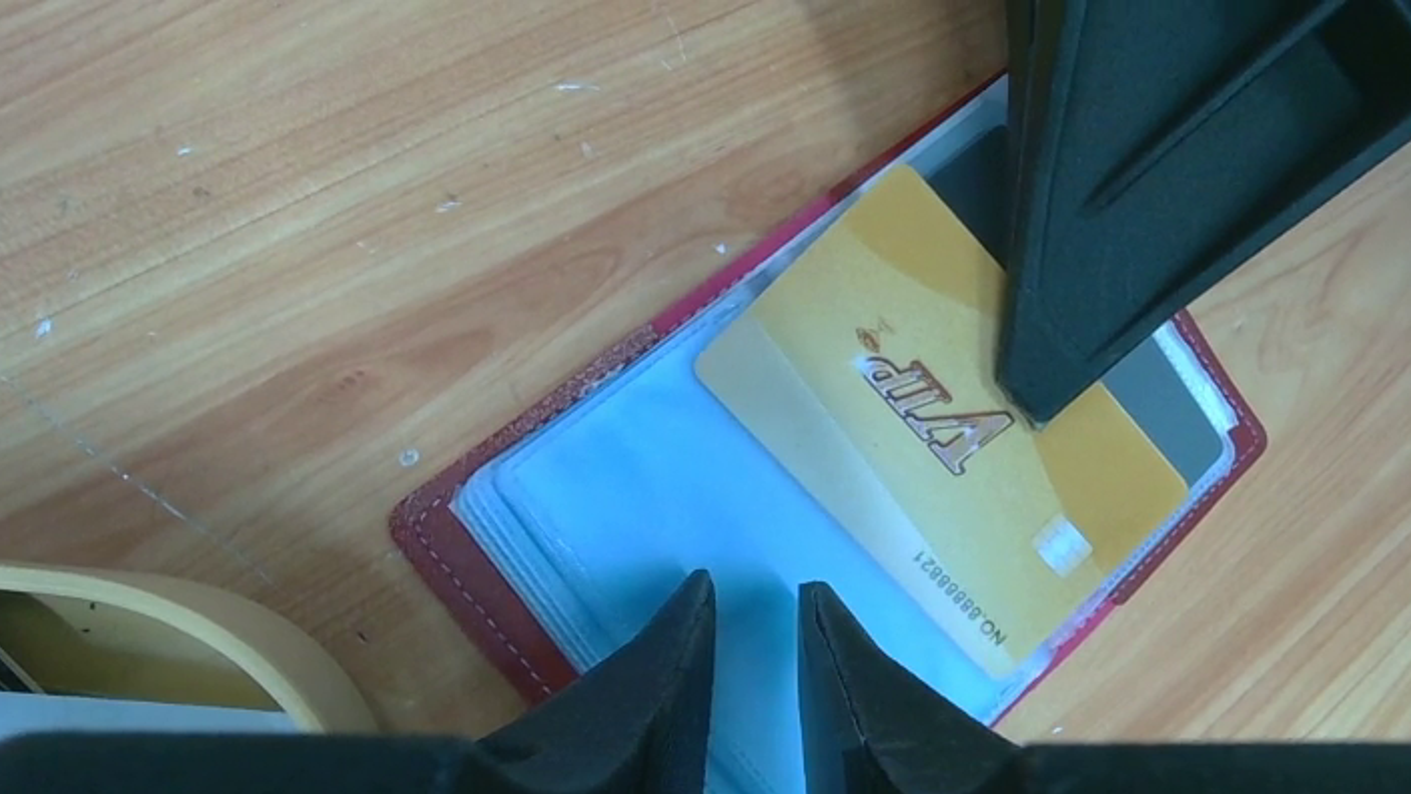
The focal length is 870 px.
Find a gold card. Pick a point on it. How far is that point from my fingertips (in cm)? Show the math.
Where the fingertips would meet: pixel (758, 598), depth: about 14.9 cm
Gold card: pixel (999, 512), depth: about 16.3 cm
Forward = object depth - fingertip depth = 16.3 - 14.9 = 1.4 cm
Right of the fingertips: about 4.5 cm
Down from the fingertips: about -1.4 cm
Straight-line distance = sqrt(forward^2 + right^2 + down^2) = sqrt(1.4^2 + 4.5^2 + (-1.4)^2) = 4.9 cm
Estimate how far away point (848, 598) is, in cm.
16.1
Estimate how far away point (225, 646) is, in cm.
9.9
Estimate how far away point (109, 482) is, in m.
0.134
